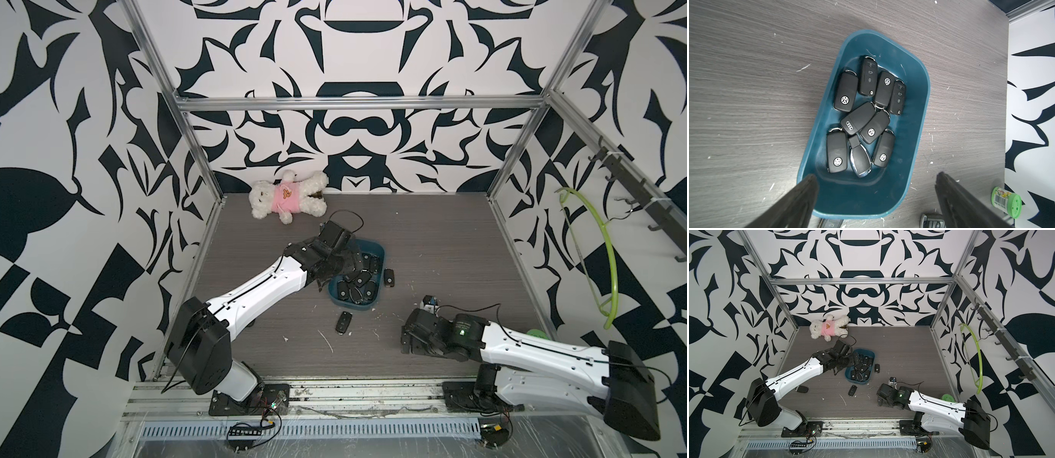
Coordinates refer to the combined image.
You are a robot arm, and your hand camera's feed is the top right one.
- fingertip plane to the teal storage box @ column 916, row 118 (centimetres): 14.0
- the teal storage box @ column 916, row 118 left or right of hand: right
